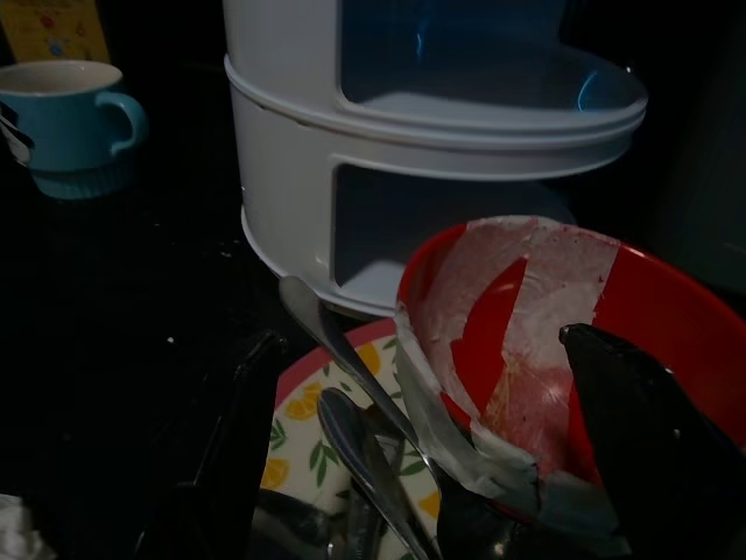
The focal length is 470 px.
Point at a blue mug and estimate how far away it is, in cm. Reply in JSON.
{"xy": [70, 123], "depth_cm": 30.4}
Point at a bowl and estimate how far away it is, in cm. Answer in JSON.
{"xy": [525, 338], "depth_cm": 22.3}
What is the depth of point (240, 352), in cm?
9.0
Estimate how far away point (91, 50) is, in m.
0.399
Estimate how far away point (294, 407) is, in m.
0.193
